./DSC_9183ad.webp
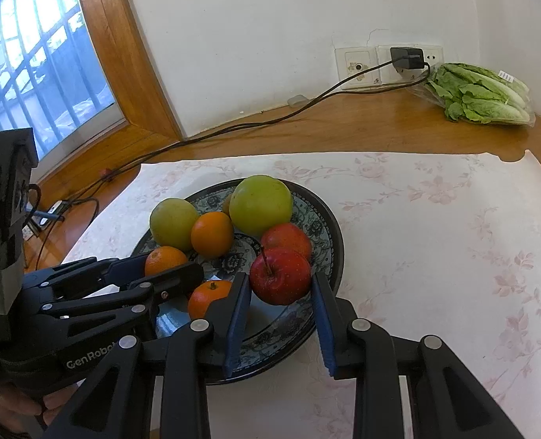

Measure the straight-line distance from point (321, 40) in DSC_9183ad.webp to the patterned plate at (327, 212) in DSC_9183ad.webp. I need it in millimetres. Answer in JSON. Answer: {"value_mm": 378}
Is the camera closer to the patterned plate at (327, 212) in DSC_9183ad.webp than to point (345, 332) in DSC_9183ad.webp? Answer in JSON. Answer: {"value": false}
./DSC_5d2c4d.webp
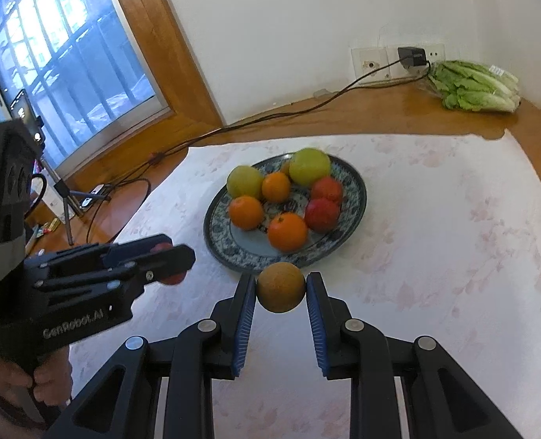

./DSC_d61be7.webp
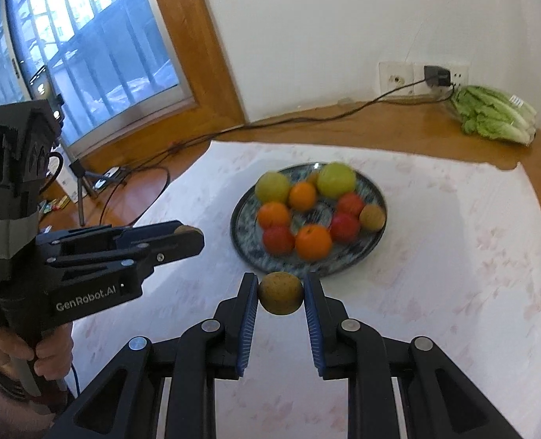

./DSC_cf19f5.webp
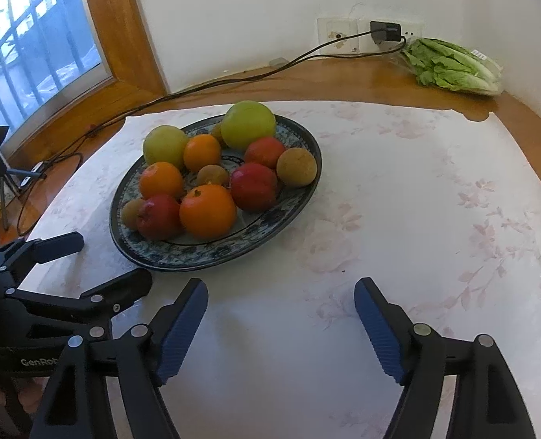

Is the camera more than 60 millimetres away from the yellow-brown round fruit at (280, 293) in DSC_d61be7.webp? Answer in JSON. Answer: {"value": true}
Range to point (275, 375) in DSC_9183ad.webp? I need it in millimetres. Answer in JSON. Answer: {"value_mm": 113}
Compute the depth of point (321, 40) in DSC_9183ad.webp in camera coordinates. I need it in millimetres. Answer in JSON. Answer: {"value_mm": 351}
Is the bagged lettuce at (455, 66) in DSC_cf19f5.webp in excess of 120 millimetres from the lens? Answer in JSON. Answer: {"value": true}
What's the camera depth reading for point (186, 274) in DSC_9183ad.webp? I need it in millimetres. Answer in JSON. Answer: {"value_mm": 147}
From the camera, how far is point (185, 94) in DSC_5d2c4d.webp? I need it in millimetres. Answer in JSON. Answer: {"value_mm": 463}
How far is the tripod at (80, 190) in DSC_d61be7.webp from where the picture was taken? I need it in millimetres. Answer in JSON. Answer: {"value_mm": 447}
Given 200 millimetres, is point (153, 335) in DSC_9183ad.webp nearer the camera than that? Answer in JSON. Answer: {"value": true}
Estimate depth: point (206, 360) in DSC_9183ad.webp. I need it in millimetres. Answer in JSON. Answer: {"value_mm": 66}
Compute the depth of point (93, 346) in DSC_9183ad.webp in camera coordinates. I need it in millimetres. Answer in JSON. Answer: {"value_mm": 67}
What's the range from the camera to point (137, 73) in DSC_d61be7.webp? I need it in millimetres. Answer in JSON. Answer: {"value_mm": 640}
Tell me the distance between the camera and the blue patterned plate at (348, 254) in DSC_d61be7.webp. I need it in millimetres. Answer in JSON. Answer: {"value_mm": 222}
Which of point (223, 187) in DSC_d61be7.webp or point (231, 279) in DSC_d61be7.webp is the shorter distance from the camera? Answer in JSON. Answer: {"value": "point (231, 279) in DSC_d61be7.webp"}
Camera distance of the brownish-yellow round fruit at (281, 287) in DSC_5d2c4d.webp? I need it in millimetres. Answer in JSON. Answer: {"value_mm": 110}
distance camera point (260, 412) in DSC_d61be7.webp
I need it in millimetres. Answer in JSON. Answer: {"value_mm": 149}
